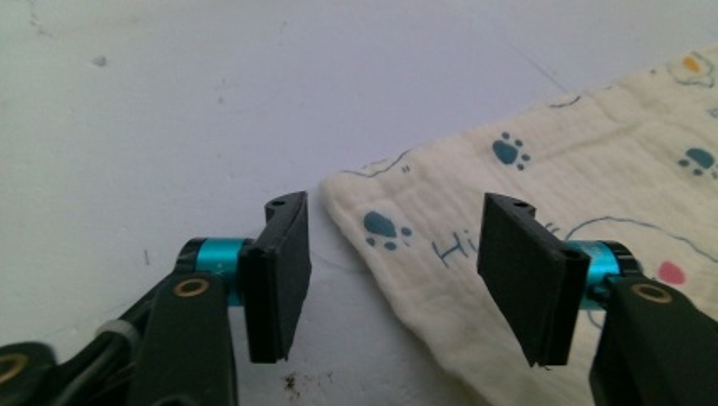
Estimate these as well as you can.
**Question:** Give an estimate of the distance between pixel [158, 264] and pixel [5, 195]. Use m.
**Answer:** 0.059 m

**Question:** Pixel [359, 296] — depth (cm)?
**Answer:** 11.0 cm

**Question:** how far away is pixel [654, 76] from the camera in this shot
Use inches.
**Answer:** 7.4 in

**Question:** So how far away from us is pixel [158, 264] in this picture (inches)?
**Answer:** 4.3 in

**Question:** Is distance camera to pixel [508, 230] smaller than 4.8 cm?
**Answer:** No

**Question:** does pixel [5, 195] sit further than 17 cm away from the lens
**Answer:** No

